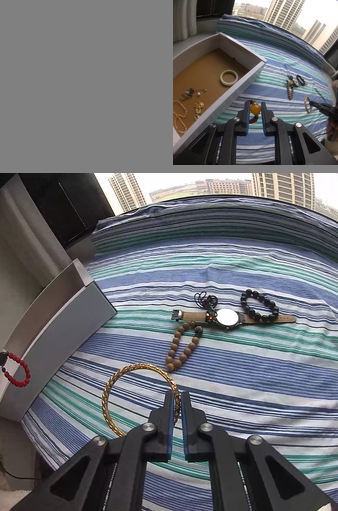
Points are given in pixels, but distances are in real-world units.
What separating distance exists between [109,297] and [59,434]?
349mm

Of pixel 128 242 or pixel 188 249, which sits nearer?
pixel 188 249

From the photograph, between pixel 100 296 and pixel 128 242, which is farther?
pixel 128 242

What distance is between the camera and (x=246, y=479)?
44 mm

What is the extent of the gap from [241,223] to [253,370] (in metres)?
0.454

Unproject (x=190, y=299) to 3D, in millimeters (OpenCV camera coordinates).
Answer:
(40, -83, 299)

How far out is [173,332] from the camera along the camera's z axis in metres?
0.270

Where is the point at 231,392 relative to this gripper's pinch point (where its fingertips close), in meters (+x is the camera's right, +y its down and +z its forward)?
(0.075, 0.021, 0.067)

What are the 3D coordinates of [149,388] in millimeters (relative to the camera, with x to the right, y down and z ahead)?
(-29, 69, 231)

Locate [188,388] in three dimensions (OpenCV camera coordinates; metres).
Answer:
(0.026, 0.064, 0.214)

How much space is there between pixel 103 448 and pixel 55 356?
329 mm

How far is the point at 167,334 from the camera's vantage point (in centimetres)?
27.1

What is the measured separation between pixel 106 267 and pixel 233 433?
23.88 inches

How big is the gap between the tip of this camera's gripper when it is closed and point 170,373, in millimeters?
107

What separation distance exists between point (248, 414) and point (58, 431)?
353mm

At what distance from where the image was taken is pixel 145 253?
0.469 m

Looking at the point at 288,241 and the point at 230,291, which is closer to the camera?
the point at 230,291

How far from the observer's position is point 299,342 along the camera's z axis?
0.627 ft

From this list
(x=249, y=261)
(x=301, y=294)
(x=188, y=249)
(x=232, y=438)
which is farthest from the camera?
(x=188, y=249)

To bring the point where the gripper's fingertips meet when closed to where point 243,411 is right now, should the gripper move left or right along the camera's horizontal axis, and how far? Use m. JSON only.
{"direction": "right", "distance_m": 0.088}

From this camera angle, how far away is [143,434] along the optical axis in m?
0.067

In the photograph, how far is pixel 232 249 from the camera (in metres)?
0.355

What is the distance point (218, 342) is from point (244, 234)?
408mm

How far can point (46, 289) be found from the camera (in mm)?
417

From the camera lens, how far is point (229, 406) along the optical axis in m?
0.184

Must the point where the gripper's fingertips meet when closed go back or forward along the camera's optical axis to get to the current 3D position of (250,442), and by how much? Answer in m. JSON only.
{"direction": "back", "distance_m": 0.072}

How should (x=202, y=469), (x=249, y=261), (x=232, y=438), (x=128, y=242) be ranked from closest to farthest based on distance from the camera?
(x=232, y=438)
(x=202, y=469)
(x=249, y=261)
(x=128, y=242)
